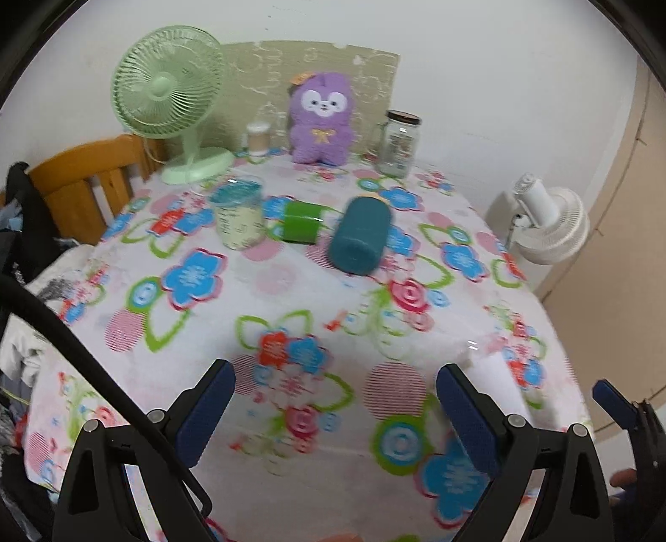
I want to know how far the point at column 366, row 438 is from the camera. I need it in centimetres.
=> 17.9
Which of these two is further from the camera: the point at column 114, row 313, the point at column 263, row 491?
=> point at column 114, row 313
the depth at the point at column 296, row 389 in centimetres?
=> 20.5
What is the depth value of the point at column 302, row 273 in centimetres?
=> 30.2
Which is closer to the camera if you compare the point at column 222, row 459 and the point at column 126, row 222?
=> point at column 222, row 459
